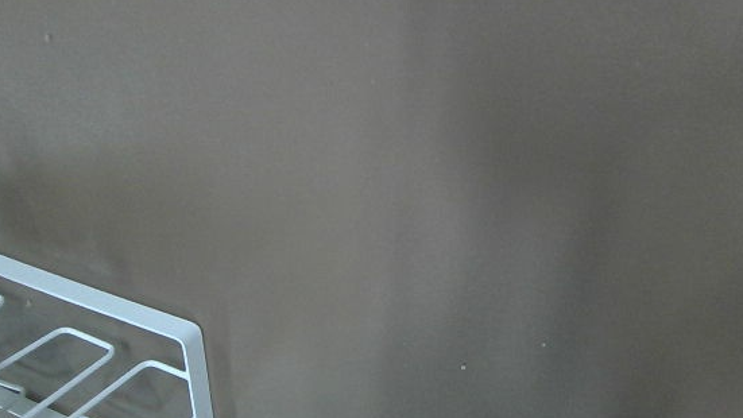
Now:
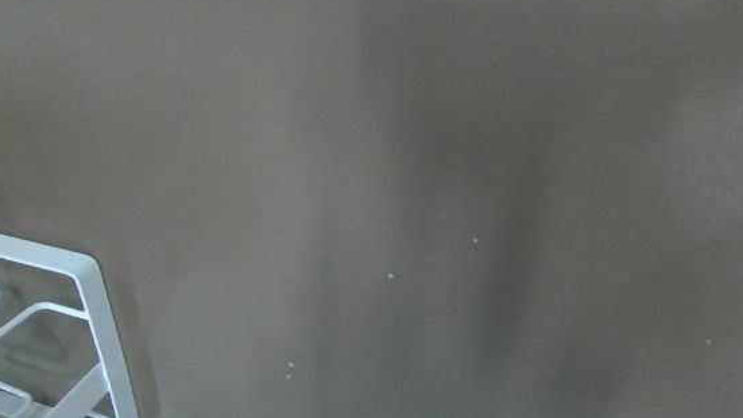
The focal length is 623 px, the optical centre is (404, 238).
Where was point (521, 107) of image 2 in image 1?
[589, 233]
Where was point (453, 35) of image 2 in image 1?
[531, 170]
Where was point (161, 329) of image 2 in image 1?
[249, 392]
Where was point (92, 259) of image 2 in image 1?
[197, 326]
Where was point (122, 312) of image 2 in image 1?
[216, 373]
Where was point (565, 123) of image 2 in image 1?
[629, 250]
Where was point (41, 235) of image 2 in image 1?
[155, 301]
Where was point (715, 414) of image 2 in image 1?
out of view
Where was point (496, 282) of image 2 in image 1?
[560, 382]
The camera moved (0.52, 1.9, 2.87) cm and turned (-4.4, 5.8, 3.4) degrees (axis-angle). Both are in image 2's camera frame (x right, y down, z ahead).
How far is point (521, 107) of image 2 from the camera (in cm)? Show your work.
In image 1: (589, 233)
Lens distortion: small
Corrected for the turn = (589, 233) rotated by (4.4, -5.8, -3.4) degrees = (521, 177)
Disparity in y = 177 − 107 = 70 px
Pixels from centre = 177 − 238 = -61 px
Depth = (focal length × move down − pixels from centre × move ahead) / disparity = (623 × 1.9 − (-61) × 2.87) / 70 = (1183.7 − (-175.07)) / 70 = 1358.77 / 70 = 19.4 cm
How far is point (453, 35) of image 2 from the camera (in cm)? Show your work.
In image 1: (531, 170)
Lens distortion: small
Corrected for the turn = (531, 170) rotated by (4.4, -5.8, -3.4) degrees = (462, 117)
Disparity in y = 117 − 35 = 82 px
Pixels from centre = 117 − 238 = -121 px
Depth = (focal length × move down − pixels from centre × move ahead) / disparity = (623 × 1.9 − (-121) × 2.87) / 82 = (1183.7 − (-347.27)) / 82 = 1530.97 / 82 = 18.7 cm
